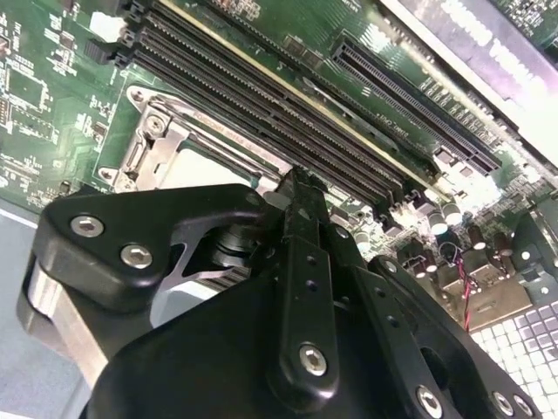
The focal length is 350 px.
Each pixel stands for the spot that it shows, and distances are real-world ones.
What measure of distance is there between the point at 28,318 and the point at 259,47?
0.108 metres

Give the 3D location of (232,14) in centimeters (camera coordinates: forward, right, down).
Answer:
(12.7, -1.7, -7.1)

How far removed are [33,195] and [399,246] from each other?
22.1cm

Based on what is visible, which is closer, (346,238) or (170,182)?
(346,238)

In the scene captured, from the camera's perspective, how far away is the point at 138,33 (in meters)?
0.129

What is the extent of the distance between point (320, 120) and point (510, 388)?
113 millimetres

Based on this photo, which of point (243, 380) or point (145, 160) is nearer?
point (243, 380)

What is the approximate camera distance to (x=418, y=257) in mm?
192

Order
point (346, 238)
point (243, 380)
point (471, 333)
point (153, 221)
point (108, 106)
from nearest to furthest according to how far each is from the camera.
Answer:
point (243, 380)
point (153, 221)
point (346, 238)
point (108, 106)
point (471, 333)

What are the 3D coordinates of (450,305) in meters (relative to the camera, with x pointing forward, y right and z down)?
(0.202, 0.102, 0.057)

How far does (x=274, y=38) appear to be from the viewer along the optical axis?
0.132 m

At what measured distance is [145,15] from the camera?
12.3 centimetres

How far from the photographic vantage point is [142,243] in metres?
0.074

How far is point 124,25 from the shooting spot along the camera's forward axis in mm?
120

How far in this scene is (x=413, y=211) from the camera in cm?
16.3

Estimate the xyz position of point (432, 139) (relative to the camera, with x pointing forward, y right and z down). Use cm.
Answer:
(15.4, 6.9, -3.1)

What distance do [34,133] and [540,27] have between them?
0.732ft

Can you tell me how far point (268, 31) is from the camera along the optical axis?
130 mm

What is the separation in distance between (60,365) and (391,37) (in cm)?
21.2

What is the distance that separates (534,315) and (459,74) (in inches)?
6.22

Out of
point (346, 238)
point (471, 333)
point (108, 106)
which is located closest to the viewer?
point (346, 238)

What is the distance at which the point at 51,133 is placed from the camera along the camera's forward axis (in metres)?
0.173

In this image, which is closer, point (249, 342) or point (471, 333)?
point (249, 342)
